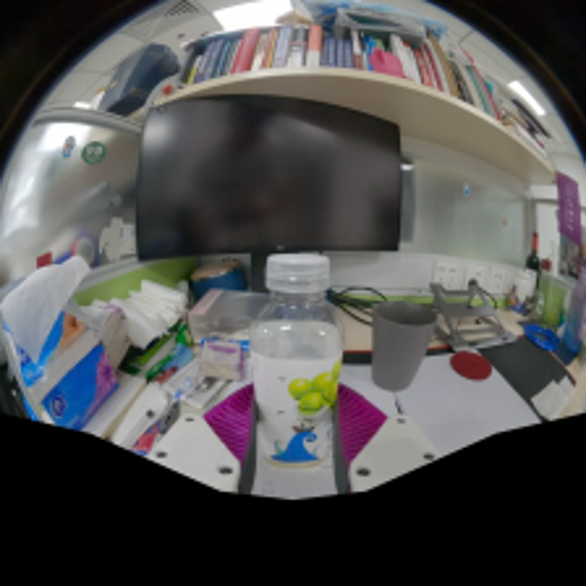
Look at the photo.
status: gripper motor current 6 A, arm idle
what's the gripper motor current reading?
6 A
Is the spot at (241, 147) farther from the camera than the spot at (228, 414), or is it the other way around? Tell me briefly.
Farther: the spot at (241, 147)
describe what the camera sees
A cluttered office desk with a clear plastic bottle between the gripper's purple-lined fingers, a grey cup, tissues and a dark monitor under a shelf of books.
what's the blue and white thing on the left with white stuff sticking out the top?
It looks like a pack of tissues.
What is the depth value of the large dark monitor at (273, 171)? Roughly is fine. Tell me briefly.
Looks like 15 inches.
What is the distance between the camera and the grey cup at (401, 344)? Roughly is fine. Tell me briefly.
9 inches from the camera.
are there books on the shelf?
Yes, a whole row of them.
